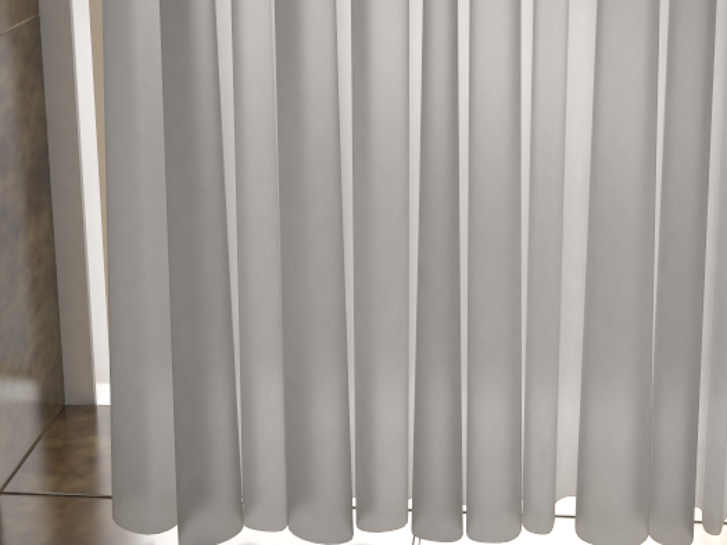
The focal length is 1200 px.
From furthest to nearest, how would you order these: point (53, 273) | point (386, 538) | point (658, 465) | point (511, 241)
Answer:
point (53, 273) → point (386, 538) → point (658, 465) → point (511, 241)

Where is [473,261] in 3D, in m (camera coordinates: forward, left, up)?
(0.83, -0.07, 0.01)

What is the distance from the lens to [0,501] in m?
1.01

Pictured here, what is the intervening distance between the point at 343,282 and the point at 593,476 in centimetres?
22

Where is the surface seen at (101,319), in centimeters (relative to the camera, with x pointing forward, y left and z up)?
(114, 24, -4)

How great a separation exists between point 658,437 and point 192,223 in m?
0.36

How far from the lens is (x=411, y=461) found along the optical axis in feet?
3.09

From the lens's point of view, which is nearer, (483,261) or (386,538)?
(483,261)

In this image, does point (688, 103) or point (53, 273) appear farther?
point (53, 273)

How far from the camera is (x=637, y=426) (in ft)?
2.81

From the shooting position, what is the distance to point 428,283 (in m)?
0.83

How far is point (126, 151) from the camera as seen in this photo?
82 centimetres

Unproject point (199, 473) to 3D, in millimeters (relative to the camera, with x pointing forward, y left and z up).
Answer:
(896, 113, -135)

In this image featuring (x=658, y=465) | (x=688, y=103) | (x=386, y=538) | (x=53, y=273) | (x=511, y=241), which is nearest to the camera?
(x=688, y=103)

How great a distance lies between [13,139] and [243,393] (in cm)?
28

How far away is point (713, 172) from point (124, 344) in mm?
427

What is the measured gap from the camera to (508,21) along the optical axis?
0.76m

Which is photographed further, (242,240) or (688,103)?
(242,240)

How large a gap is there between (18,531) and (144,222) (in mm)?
279

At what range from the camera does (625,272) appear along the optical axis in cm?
81

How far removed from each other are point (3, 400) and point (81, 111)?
0.24 metres

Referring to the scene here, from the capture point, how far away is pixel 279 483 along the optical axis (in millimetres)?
910

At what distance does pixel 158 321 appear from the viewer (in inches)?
34.4
